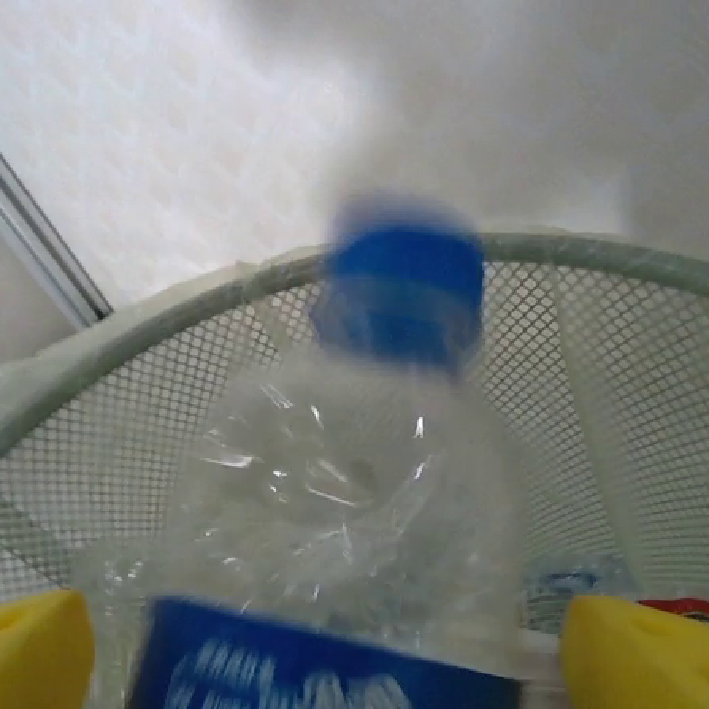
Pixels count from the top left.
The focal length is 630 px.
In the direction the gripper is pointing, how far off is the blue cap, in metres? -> 0.090 meters
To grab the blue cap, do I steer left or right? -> Right
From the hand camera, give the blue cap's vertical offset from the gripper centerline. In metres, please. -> Up 0.035 meters
